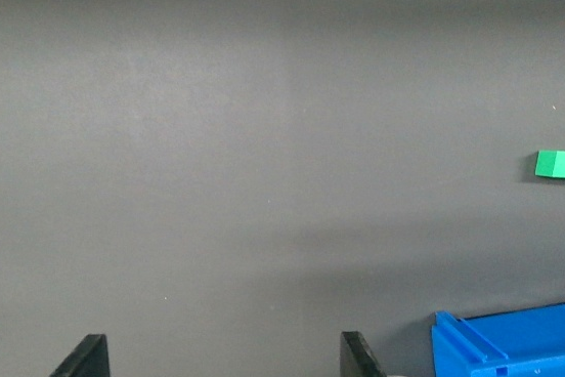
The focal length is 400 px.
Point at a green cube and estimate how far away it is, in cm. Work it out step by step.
Pixel: (555, 164)
Endpoints: (554, 150), (554, 178)
Apparent span = 178 - 150 = 28 px
Real span ≈ 3.9 cm
Distance = focal length · real span / apparent span = 400 · 3.9 / 28 = 55.7 cm
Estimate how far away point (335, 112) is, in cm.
55.4
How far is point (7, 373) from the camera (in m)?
0.612
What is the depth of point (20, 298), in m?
0.593
